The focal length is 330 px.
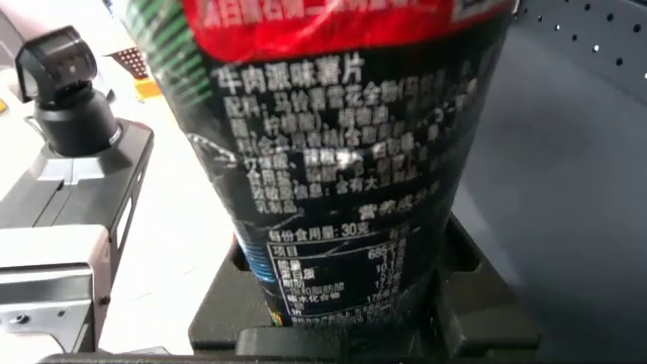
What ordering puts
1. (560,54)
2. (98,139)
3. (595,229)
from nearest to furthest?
(595,229) < (560,54) < (98,139)

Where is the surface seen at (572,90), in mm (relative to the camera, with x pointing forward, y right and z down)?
(300, 229, -83)

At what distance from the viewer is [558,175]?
23.2 cm

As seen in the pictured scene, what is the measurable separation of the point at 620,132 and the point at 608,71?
0.197 feet

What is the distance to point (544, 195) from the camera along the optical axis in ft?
0.73

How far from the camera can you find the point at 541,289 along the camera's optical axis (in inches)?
7.01

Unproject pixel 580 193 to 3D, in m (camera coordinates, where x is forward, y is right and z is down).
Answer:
(0.219, 0.173, 0.008)

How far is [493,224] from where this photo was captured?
8.28 inches

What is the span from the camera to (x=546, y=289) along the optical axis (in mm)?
177

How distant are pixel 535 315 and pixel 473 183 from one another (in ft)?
0.31

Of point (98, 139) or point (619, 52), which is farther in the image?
point (98, 139)

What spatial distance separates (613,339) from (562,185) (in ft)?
0.34

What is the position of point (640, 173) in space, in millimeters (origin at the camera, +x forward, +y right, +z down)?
(224, 217, -5)

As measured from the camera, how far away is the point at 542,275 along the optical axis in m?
0.18

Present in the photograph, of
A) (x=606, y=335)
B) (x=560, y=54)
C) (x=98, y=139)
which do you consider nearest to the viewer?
(x=606, y=335)

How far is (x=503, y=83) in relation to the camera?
1.059 ft

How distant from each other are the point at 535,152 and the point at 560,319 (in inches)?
5.23

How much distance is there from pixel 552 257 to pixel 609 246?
3.3 centimetres

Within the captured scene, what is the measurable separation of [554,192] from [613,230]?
3.8 cm

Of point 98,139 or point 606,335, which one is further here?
point 98,139

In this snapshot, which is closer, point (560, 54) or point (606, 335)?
point (606, 335)

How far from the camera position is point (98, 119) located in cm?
43.0

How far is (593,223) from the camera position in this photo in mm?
201
